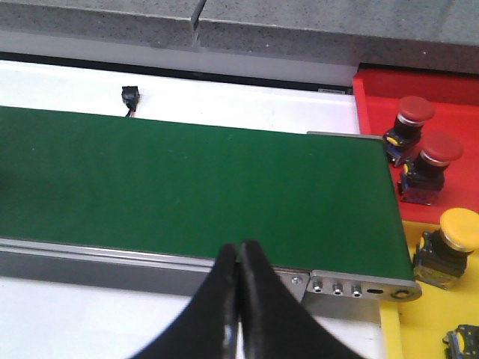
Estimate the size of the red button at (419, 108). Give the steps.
Real size ~ 3.5 cm
Edge pixels: (399, 108), (434, 108)
Apparent size = 434 - 399 = 35 px
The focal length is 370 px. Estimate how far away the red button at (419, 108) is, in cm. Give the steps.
Depth = focal length * real size / apparent size = 370 * 3.5 / 35 = 37.0 cm
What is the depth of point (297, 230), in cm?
29.4
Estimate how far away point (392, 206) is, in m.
0.31
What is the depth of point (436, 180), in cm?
37.1
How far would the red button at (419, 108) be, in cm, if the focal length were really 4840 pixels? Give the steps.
Depth = focal length * real size / apparent size = 4840 * 3.5 / 35 = 484.0 cm
